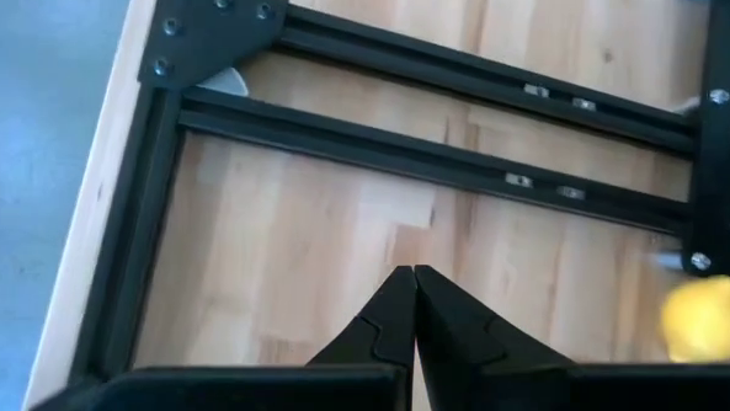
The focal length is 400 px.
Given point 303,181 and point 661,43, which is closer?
point 303,181

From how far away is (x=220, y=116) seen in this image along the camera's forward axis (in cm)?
19.9

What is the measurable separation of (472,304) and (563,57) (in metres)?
0.233

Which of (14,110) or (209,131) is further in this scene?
(14,110)

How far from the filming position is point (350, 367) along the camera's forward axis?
35mm

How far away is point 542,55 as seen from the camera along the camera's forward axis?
24.8 centimetres

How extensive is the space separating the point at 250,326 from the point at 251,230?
0.051 meters

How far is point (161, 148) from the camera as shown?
0.631ft

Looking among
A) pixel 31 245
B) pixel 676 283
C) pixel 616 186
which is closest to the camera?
pixel 616 186

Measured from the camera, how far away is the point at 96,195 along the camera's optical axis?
20.4 cm

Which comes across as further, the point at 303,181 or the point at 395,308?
the point at 303,181

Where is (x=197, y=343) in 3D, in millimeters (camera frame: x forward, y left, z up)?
(207, 86, -71)

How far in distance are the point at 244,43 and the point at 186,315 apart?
5.52 inches

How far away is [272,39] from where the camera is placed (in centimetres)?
20.1

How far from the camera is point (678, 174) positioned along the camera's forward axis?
26.0 centimetres

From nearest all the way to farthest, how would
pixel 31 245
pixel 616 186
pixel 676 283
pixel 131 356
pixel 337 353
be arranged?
pixel 337 353 → pixel 131 356 → pixel 616 186 → pixel 676 283 → pixel 31 245

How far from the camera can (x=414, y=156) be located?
8.48 inches

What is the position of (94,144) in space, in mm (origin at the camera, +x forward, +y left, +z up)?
(206, 137, 31)

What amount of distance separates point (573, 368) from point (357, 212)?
19.2 centimetres

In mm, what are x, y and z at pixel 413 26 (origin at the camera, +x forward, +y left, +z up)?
(236, -29, 106)

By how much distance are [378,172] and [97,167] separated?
0.145 meters

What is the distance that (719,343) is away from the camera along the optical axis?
22.4 centimetres

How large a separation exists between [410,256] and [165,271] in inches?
5.13
